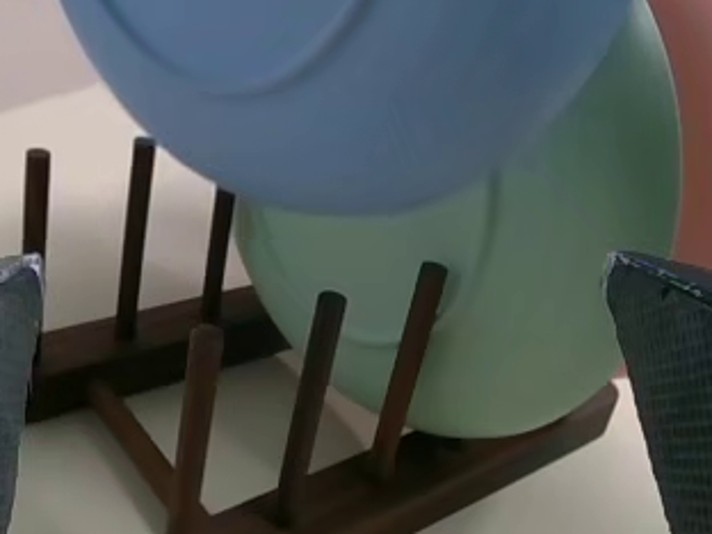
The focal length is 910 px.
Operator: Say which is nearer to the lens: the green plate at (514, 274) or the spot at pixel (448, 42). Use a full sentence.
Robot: Of the green plate at (514, 274) and the spot at pixel (448, 42), the camera is closer to the spot at pixel (448, 42).
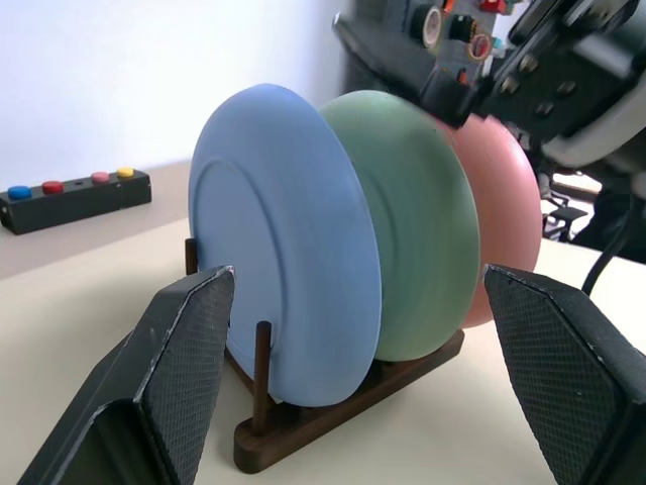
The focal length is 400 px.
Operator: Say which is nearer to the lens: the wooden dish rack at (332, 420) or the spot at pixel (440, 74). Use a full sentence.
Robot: Of the wooden dish rack at (332, 420) and the spot at pixel (440, 74), the camera is closer to the spot at pixel (440, 74).
